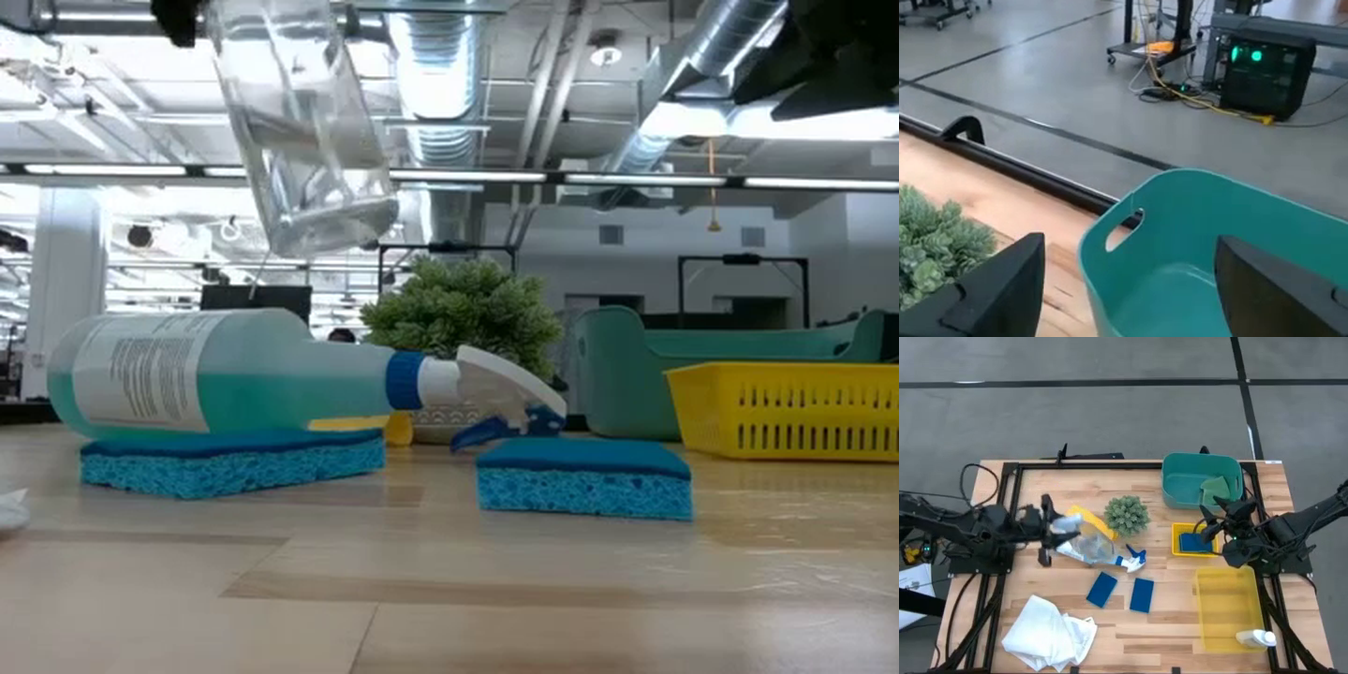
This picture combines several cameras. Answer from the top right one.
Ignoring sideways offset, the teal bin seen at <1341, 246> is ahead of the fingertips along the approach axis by 210 mm.
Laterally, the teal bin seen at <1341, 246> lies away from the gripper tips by 204 mm to the right.
